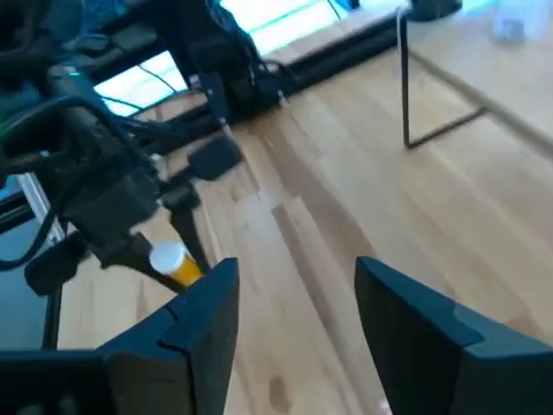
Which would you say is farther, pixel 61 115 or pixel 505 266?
pixel 505 266

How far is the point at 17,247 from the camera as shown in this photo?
0.60 meters

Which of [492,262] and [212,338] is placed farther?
[492,262]

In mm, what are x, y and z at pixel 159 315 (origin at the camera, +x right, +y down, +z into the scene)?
(-22, 20, 70)

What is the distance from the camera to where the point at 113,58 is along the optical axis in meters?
0.87

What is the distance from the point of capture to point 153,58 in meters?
0.91

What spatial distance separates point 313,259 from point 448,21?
29.6cm

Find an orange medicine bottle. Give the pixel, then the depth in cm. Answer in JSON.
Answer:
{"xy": [175, 264], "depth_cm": 27.4}

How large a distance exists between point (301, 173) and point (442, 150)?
0.19m

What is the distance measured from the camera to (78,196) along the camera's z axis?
0.767ft

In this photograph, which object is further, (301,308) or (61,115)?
(301,308)

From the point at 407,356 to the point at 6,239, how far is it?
2.430ft

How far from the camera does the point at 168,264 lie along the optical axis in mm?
272

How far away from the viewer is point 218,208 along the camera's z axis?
53.2 centimetres

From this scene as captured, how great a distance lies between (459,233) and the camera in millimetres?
407

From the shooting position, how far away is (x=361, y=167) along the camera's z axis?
505 millimetres

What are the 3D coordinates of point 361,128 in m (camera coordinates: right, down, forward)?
(0.124, -0.116, 0.554)

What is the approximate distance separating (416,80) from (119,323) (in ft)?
1.81
